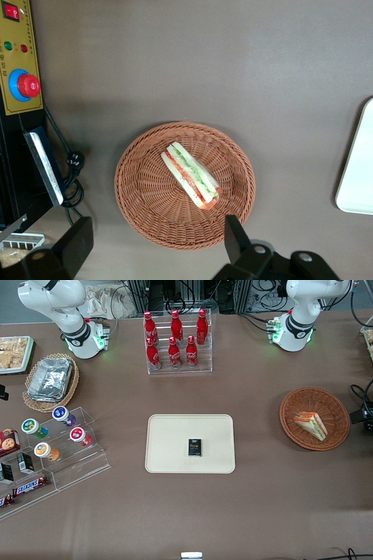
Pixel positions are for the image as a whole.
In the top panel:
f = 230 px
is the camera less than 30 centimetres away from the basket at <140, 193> No
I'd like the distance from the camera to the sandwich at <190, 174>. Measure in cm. I'd say 42 centimetres.
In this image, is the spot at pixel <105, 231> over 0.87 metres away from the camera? No
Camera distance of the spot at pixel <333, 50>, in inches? I'd say 17 inches.
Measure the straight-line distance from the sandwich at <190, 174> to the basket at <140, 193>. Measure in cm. Roughly 17 centimetres in a straight line.
